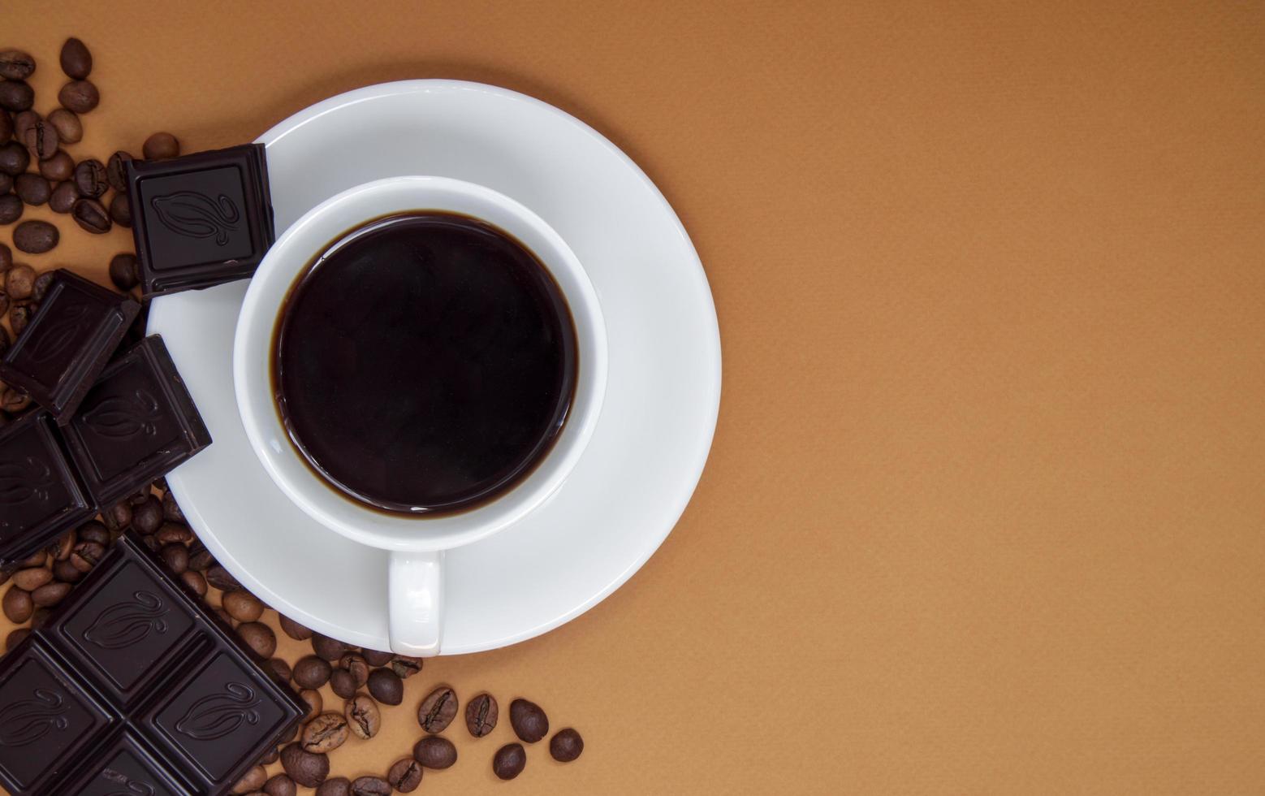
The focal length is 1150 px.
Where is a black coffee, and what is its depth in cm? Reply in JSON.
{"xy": [424, 362], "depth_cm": 28.9}
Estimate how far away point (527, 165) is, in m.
0.29
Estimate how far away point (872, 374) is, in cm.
35.0
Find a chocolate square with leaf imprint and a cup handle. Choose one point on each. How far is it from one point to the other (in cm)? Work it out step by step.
Chocolate square with leaf imprint: pixel (134, 424), depth ≈ 31.1 cm
Cup handle: pixel (415, 603), depth ≈ 26.1 cm
Gap across the image ≈ 9.5 cm
Depth gap = 31.1 - 26.1 = 5.0 cm
Distance = √(gap across the image² + depth gap²) = √(9.5² + 5.0²) = 10.7 cm
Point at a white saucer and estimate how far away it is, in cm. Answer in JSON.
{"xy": [635, 394], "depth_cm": 30.3}
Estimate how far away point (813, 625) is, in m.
0.35
